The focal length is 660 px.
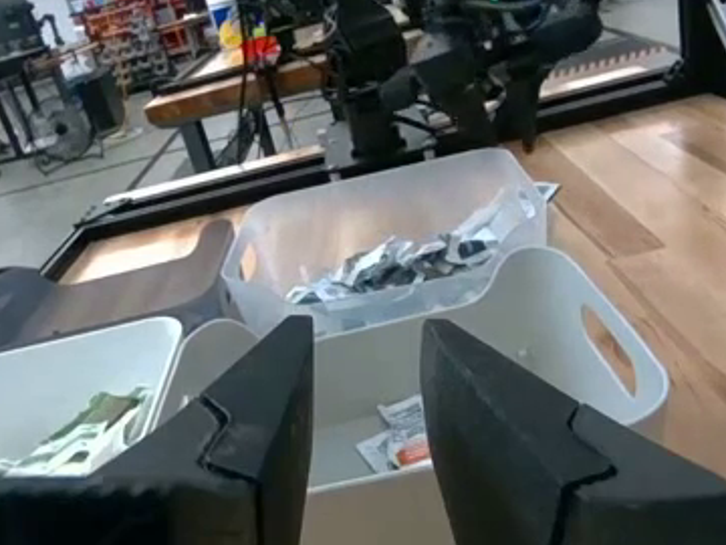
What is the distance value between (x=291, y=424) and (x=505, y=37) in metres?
0.51

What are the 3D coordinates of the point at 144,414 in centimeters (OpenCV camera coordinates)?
(-11.3, 7.3, 33.3)

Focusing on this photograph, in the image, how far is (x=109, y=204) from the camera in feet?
2.97

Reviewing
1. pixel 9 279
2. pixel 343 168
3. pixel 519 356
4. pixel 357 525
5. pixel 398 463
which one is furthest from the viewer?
pixel 343 168

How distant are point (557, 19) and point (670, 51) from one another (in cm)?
47.8

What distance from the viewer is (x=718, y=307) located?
40.0 cm

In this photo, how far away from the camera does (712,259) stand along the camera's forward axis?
44.7 centimetres

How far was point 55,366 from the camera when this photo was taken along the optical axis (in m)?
0.37

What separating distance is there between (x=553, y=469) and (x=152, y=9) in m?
4.72

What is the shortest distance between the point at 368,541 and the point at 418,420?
0.11 metres

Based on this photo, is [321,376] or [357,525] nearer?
[357,525]

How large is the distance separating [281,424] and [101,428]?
1.019 feet

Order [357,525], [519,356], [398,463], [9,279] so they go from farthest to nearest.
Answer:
[9,279], [519,356], [398,463], [357,525]

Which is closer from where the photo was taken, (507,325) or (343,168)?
(507,325)

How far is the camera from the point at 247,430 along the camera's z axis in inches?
2.64

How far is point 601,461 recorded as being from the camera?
0.07 m

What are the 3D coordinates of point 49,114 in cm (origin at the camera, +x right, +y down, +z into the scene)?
(-213.5, -107.5, 424.7)

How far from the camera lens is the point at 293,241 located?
2.098 ft

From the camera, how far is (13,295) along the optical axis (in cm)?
49.4

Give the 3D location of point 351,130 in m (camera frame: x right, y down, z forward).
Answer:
(-0.014, -0.167, 0.761)

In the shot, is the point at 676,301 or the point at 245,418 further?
the point at 676,301

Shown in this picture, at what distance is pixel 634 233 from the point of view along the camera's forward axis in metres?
0.51

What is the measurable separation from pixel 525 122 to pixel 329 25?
249mm
